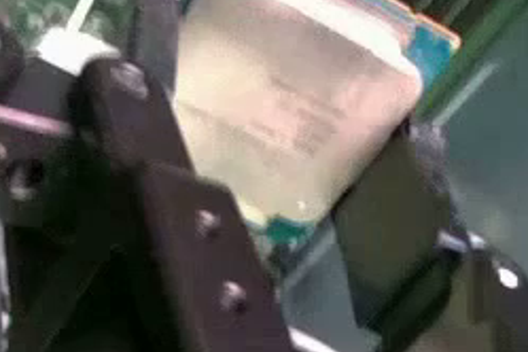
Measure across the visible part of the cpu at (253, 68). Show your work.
Physical size ≈ 4.1 cm
Edges: (181, 26), (382, 144)
Size in pixels = √((382 − 181)² + (144 − 26)²) = 233 px
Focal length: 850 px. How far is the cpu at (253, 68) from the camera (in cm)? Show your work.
Depth = focal length × physical size ÷ size in pixels = 850 × 4.1 ÷ 233 = 15.0 cm
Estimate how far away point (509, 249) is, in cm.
22.2
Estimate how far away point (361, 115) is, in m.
0.146
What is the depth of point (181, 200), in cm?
8.8
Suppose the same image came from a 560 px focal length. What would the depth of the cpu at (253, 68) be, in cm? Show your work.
Depth = focal length × physical size ÷ size in pixels = 560 × 4.1 ÷ 233 = 9.9 cm
